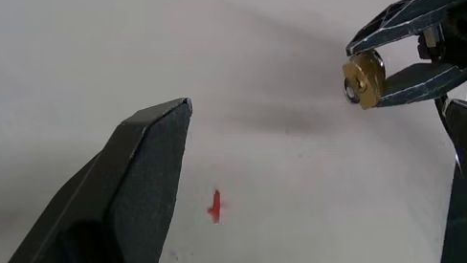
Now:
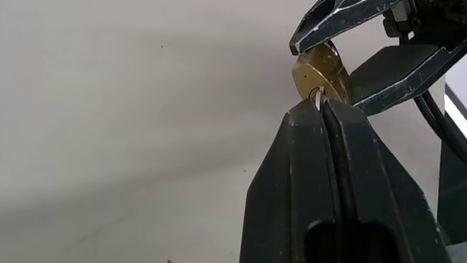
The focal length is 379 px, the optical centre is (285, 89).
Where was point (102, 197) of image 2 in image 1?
hidden
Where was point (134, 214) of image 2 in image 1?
[193, 141]
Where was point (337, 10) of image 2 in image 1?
moved
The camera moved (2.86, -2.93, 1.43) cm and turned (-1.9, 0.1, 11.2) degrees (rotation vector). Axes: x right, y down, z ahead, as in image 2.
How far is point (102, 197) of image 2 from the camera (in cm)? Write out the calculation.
In image 1: hidden, so can't triangulate
Depth by eye ≈ 16.5 cm
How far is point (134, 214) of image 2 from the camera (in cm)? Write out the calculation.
In image 1: (193, 141)
Lens distortion: small
Without the rotation = (193, 141) rotated by (1.9, -0.1, -11.2) degrees = (203, 145)
Parallax in x = 203 - 134 = 69 px
Pixels from centre = 203 - 285 = -82 px
Depth = (focal length × move right - pixels from centre × move ahead) / parallax = (379 × 2.86 - (-82) × 1.43) / 69 = (1083.94 - (-117.26)) / 69 = 1201.2 / 69 = 17.4 cm
